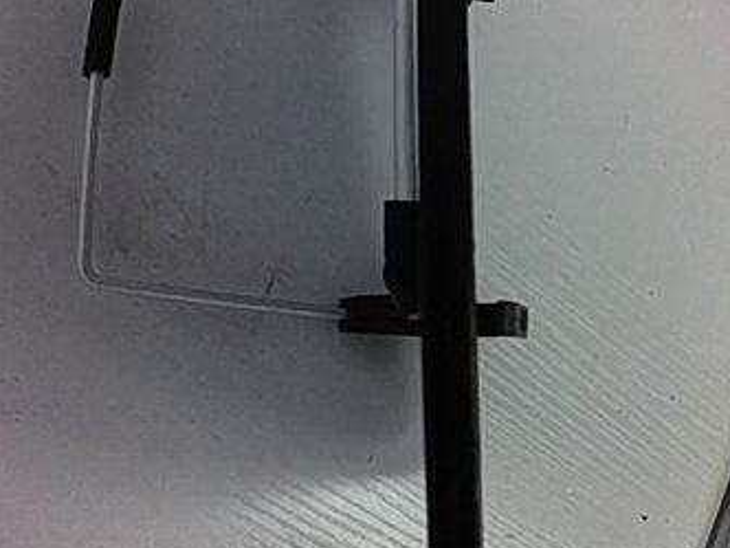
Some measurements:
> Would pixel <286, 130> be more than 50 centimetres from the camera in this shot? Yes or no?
No
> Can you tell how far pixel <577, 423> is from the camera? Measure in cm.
~31.6 centimetres
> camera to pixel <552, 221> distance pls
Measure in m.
~0.333 metres
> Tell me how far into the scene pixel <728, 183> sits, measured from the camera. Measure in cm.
~39.2 centimetres
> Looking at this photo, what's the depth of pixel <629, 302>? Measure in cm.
~34.2 centimetres
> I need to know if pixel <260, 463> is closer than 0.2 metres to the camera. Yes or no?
No
